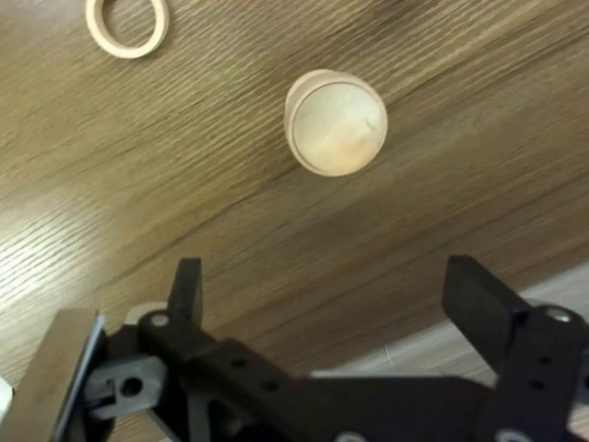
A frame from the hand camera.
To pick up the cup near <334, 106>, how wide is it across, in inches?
Around 2.0 in across.

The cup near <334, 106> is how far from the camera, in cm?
21.4 cm.

